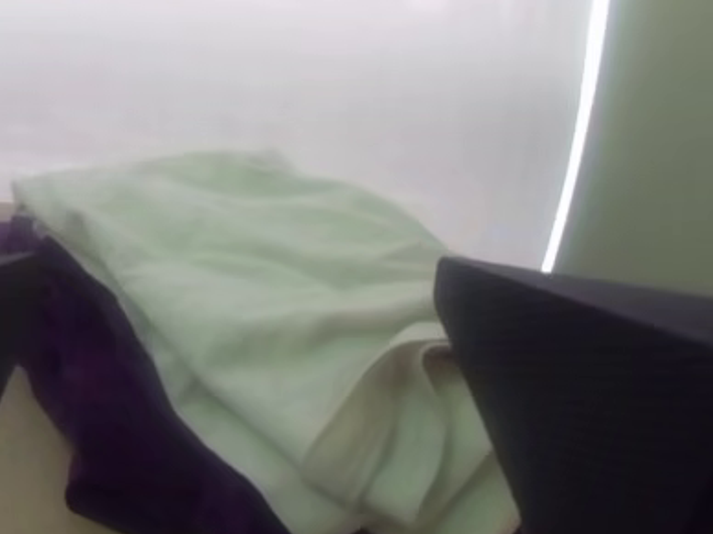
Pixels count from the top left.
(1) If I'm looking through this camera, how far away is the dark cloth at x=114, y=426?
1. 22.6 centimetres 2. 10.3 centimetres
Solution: 1
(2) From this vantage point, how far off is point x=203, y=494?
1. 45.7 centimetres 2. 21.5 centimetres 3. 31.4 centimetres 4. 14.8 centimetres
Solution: 2
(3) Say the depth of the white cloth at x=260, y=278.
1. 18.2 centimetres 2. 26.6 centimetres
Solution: 2
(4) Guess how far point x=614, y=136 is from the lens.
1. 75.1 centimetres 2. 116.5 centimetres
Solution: 1
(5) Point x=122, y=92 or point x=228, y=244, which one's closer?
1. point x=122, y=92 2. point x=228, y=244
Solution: 2
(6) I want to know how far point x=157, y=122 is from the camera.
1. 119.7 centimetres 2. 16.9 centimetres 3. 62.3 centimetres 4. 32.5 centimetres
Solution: 3
